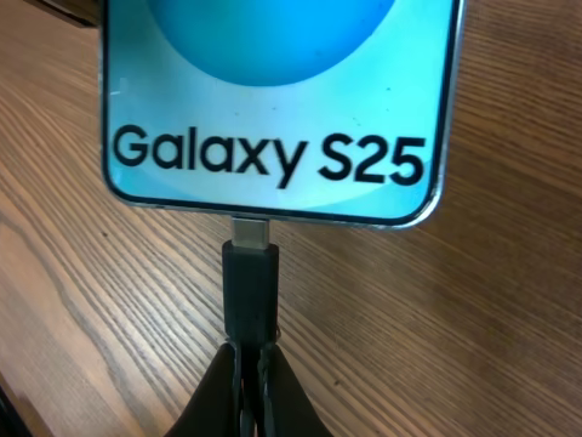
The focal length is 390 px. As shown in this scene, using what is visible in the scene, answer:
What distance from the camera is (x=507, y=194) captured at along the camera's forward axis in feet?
0.629

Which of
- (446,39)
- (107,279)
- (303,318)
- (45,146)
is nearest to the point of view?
(446,39)

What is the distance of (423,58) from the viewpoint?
0.237 ft

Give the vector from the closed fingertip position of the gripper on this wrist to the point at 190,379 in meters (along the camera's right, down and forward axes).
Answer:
(-0.055, 0.069, 0.154)

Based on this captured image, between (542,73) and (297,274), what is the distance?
0.153 meters

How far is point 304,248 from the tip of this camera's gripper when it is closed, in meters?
0.135

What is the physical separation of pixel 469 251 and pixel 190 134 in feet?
0.525

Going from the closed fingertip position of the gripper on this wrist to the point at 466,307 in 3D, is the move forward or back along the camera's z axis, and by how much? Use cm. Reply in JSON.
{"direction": "forward", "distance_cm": 9.9}

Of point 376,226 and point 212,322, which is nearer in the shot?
point 376,226

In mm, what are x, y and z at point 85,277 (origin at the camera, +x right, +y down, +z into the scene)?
(-162, 46, 295)

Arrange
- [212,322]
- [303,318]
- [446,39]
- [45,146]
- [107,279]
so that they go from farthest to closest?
[45,146]
[107,279]
[212,322]
[303,318]
[446,39]

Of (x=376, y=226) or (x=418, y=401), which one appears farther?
(x=418, y=401)

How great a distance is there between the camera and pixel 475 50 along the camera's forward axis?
202mm

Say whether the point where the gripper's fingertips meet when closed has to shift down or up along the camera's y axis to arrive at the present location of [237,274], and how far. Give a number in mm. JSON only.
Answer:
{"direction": "up", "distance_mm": 21}

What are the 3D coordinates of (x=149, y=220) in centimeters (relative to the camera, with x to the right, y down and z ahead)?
(-10.2, 0.1, 27.4)

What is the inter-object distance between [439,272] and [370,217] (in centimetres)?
13.6

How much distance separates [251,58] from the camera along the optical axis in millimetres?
75

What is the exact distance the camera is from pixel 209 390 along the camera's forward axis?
0.067 m

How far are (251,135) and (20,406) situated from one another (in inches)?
14.57

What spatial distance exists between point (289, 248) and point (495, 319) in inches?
4.22

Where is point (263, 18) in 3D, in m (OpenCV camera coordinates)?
(-0.005, -0.037, 0.073)

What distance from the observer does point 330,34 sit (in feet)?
0.239

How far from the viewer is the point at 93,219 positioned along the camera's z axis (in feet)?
0.974

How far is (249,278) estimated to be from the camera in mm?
91

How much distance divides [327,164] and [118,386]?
270mm

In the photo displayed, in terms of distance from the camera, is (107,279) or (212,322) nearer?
(212,322)

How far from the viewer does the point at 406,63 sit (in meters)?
0.073
